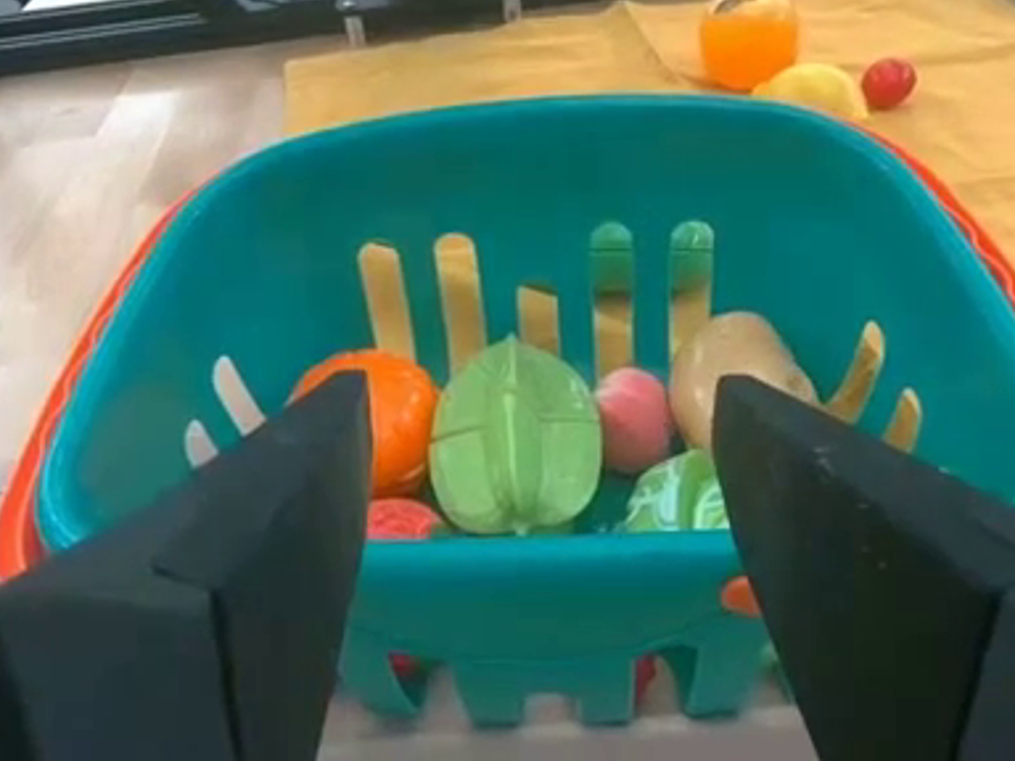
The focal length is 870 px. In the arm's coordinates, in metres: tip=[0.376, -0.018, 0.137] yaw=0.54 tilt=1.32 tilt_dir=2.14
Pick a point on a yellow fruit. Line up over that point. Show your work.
Yellow fruit: pixel (818, 83)
Going straight down, the gripper lands: below the picture
Gap right in the picture ≈ 0.141 m
Gap up in the picture ≈ 0.306 m
Picture right, in the arm's axes = (cos(yaw), sin(yaw)) = (cos(0.54), sin(0.54)) = (0.858, 0.514)
Picture up, in the arm's axes = (-sin(yaw), cos(yaw)) = (-0.514, 0.858)
Move = gap right × picture right + gap up × picture up = 0.141 × (0.858, 0.514) + 0.306 × (-0.514, 0.858) = (-0.036, 0.335) m
New position = tip + move = (0.376, -0.018) + (-0.036, 0.335) = (0.340, 0.317) m
Length of the move = √((-0.036)² + 0.335²) = 0.337 m
Lined up before moving (within 0.02 m)? 0.337 ≥ 0.02, so no
